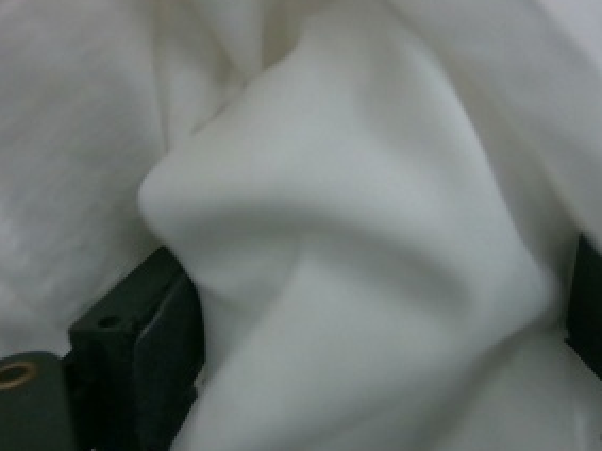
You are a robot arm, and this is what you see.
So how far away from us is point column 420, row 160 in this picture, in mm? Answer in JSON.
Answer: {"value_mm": 89}
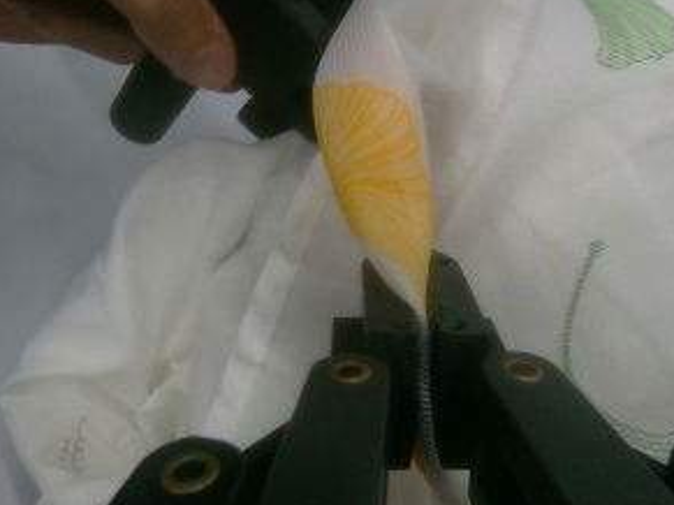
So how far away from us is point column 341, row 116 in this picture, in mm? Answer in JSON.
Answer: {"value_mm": 111}
